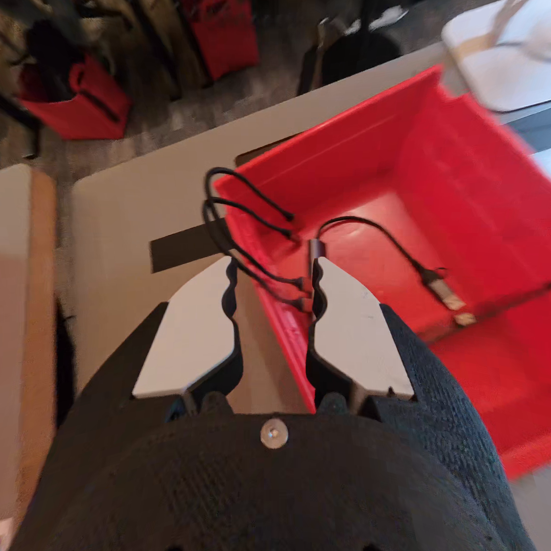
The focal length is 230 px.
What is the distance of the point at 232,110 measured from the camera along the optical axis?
130.2cm

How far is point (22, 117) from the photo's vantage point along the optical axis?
1.48m

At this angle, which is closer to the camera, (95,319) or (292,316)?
(292,316)

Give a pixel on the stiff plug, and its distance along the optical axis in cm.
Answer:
(441, 287), 23.6 cm

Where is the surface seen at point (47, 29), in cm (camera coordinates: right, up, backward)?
(-113.6, 122.2, -115.1)

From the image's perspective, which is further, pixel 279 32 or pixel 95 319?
pixel 279 32

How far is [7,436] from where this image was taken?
0.770ft

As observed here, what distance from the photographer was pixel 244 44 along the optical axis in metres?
1.23

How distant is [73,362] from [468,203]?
0.49 metres

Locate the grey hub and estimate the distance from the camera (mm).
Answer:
(316,249), 254 mm

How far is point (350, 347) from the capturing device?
74 mm

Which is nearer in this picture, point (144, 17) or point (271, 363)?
point (271, 363)

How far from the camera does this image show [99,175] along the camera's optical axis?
1.211 feet

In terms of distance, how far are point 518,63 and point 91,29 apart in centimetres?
268.9

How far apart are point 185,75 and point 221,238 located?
1709mm

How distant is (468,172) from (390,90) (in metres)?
0.10

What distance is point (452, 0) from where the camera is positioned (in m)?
1.19

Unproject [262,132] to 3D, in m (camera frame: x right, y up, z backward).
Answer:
(-0.019, 0.206, -0.333)

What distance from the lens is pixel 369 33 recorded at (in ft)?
3.66
